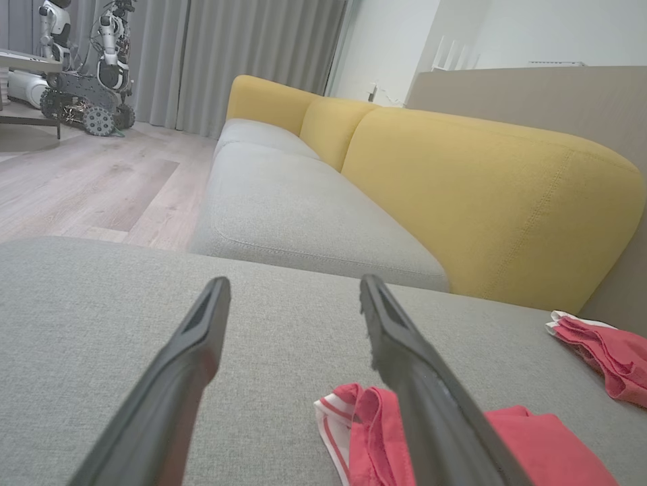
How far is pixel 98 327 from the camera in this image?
26.1cm

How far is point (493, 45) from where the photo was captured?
5.597 feet

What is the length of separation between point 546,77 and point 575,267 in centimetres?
68.0

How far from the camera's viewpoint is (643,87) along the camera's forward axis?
0.82 m

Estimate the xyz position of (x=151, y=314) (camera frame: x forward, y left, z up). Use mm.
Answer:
(294, 161, -68)

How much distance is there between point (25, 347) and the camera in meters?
0.22

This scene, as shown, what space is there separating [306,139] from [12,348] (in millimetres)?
2409

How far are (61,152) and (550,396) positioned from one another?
7.501 feet

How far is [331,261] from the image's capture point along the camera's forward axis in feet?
2.14

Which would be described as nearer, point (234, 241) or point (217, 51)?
point (234, 241)

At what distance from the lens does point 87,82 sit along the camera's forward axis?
7.472 feet

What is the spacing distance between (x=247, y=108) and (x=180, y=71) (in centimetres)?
108.5

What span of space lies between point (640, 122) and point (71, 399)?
1.16m

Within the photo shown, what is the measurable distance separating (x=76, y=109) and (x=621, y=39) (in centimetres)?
301.0

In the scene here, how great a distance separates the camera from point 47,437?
0.568 ft

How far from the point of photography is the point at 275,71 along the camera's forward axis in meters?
3.35

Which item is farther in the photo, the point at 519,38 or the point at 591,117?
the point at 519,38

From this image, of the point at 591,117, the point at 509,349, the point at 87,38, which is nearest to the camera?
the point at 509,349

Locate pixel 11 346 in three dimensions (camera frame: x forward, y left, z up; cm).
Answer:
(22.0, 23.7, -7.8)

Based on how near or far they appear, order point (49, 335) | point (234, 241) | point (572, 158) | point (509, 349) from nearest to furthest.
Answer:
point (49, 335) < point (509, 349) < point (234, 241) < point (572, 158)

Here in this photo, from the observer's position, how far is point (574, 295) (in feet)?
2.58

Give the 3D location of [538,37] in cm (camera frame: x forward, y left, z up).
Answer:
(145.8, -89.8, 86.0)
